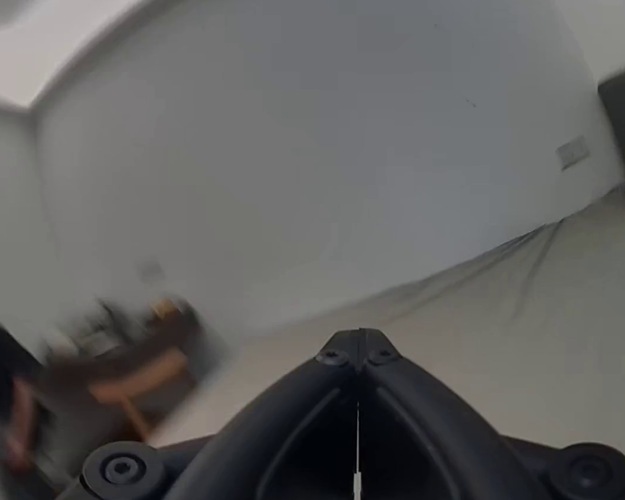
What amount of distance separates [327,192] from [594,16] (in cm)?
147.4

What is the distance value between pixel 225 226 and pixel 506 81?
146.5 cm

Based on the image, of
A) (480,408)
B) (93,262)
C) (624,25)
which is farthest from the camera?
(93,262)

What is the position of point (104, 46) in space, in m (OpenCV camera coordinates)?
(-1.312, -1.133, 1.534)

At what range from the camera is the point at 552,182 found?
3.972ft

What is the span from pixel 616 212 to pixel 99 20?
2.843 metres

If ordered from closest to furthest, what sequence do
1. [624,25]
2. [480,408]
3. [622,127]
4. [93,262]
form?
[480,408] → [624,25] → [622,127] → [93,262]

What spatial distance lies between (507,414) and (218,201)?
1.432 metres

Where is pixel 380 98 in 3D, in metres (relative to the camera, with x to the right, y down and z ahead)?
(0.283, -0.645, 1.309)

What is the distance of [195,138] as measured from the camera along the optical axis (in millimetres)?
1536

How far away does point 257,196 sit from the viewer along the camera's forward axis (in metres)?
1.519

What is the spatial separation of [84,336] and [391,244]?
160.5cm

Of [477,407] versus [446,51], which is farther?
[446,51]

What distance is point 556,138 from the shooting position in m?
1.163

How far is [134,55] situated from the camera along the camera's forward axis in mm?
1540

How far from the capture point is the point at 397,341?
0.989m

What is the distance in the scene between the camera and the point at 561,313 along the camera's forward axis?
2.209 feet

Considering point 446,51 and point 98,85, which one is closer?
point 446,51

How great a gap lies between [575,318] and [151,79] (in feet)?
6.762

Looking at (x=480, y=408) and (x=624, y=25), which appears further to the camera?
(x=624, y=25)

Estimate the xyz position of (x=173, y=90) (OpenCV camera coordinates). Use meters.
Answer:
(-0.748, -0.787, 1.519)

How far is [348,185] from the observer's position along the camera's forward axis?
4.650 feet

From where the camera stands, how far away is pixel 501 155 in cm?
124.2
